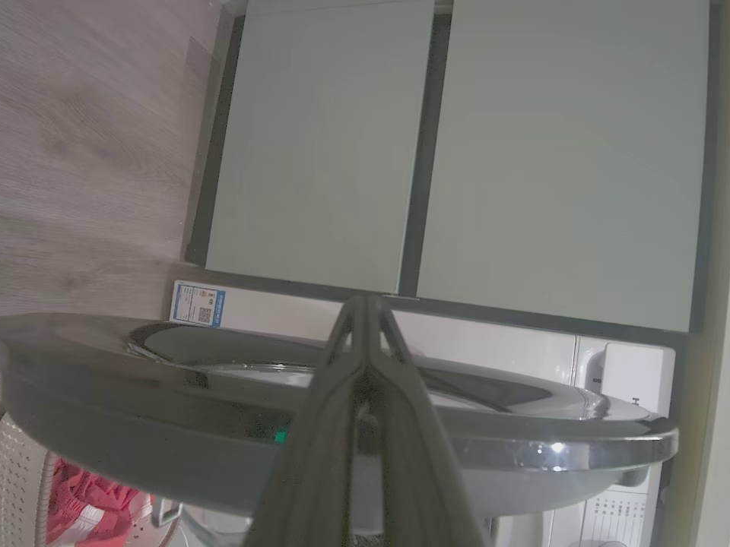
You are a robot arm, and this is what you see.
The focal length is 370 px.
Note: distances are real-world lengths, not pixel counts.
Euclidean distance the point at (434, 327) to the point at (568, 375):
0.21 meters.
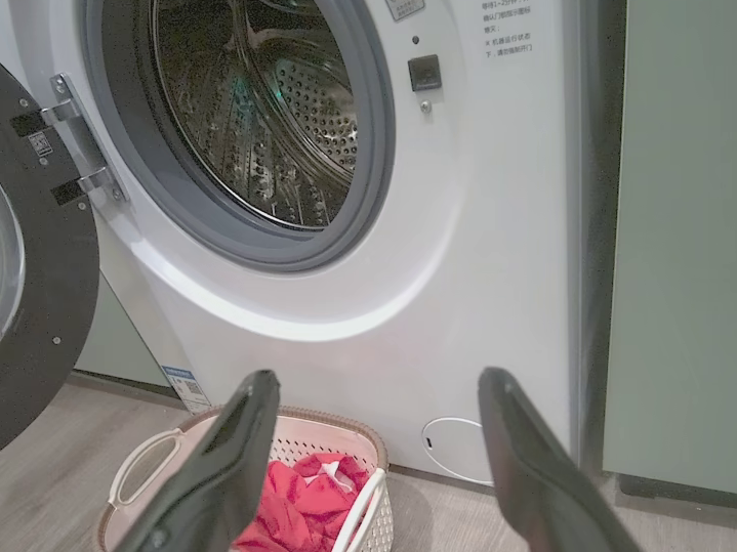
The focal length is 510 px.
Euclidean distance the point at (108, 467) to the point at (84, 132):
0.57 meters.
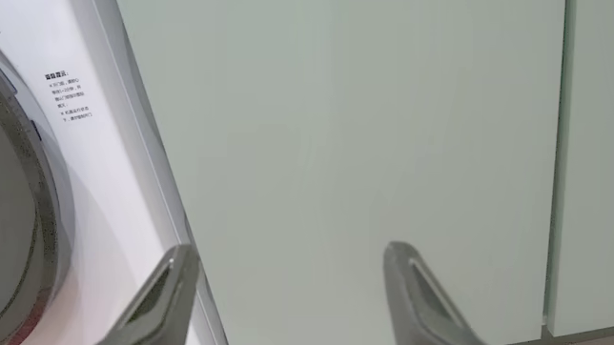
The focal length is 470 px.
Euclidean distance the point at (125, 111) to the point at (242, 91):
0.12 meters.
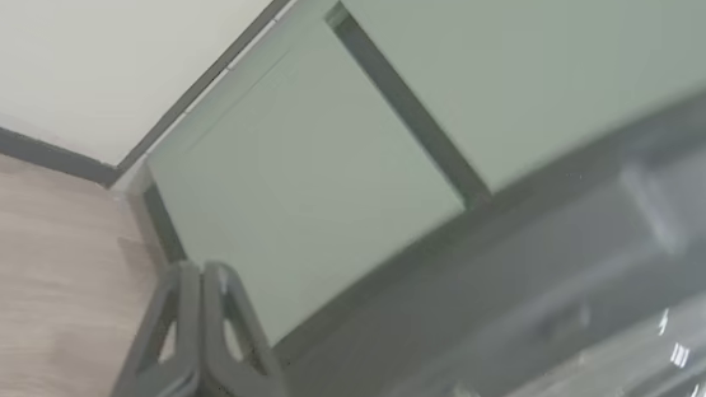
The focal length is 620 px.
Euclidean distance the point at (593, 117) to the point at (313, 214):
0.35 meters.
